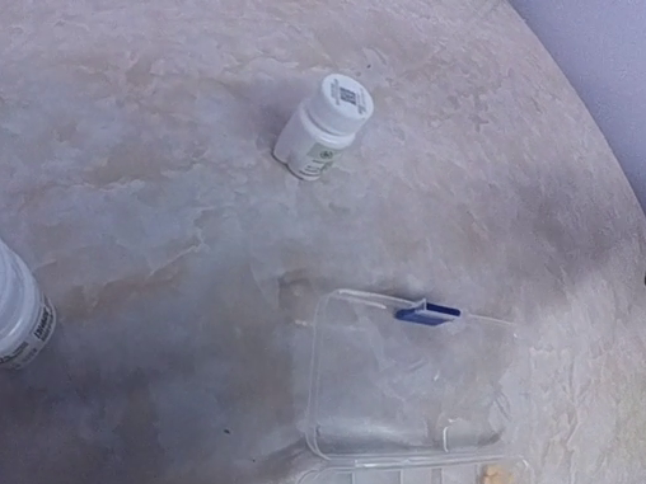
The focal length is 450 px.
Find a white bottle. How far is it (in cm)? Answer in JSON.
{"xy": [327, 120], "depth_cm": 17.4}
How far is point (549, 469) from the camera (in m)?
0.221
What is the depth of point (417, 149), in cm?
25.7
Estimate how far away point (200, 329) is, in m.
0.170
